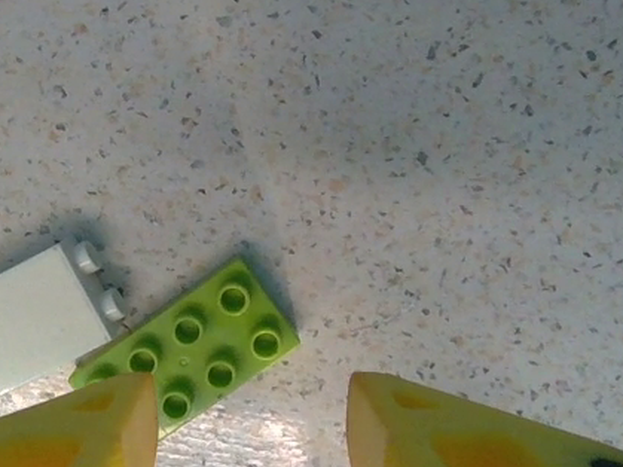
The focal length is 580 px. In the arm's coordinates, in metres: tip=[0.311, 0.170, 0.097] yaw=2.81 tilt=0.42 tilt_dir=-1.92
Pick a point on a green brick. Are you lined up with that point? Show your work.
Green brick: at (189, 347)
Where the gripper would land: (248, 296)
Error right in the picture ≈ -0.017 m
Error up in the picture ≈ -0.015 m
Picture right, in the arm's axes = (cos(yaw), sin(yaw)) = (cos(2.81), sin(2.81)) = (-0.946, 0.326)
Picture up, in the arm's axes = (-sin(yaw), cos(yaw)) = (-0.326, -0.946)
Move = error right × picture right + error up × picture up = -0.017 × (-0.946, 0.326) + (-0.015) × (-0.326, -0.946) = (0.021, 0.009) m
Goal = tip + move = (0.311, 0.170) + (0.021, 0.009) = (0.332, 0.179) m
Distance to move = √(0.021² + 0.009²) = 0.023 m
Lined up (within 0.02 m)? 0.023 ≥ 0.02, so no
